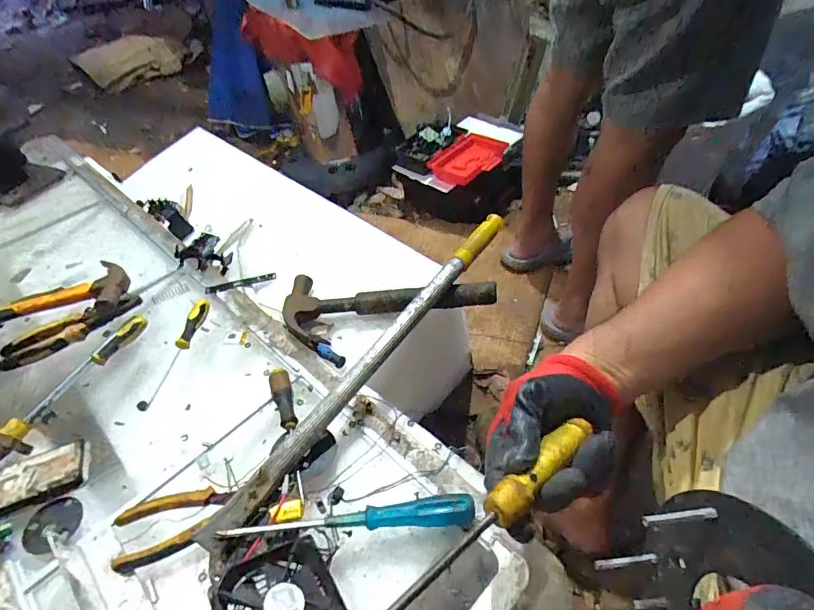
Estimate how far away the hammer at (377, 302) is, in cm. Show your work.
Edge pixels: (287, 296), (493, 304)
Physical size across the view ≈ 29.6 cm
Size in the image = √((493 - 287)² + (304 - 296)²) = 206 px
Focal length ≈ 450 px
Depth = focal length × physical size / size in the image = 450 × 29.6 / 206 = 64.7 cm
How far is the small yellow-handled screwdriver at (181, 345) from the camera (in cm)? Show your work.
Edge pixels: (201, 298), (147, 409)
Physical size across the view ≈ 17.1 cm
Size in the image = √((201 - 147)² + (409 - 298)²) = 123 px
Depth = focal length × physical size / size in the image = 450 × 17.1 / 123 = 62.6 cm
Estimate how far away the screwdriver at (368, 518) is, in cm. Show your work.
Edge pixels: (219, 533), (472, 524)
Physical size across the view ≈ 24.8 cm
Size in the image = √((472 - 219)² + (533 - 524)²) = 253 px
Depth = focal length × physical size / size in the image = 450 × 24.8 / 253 = 44.1 cm
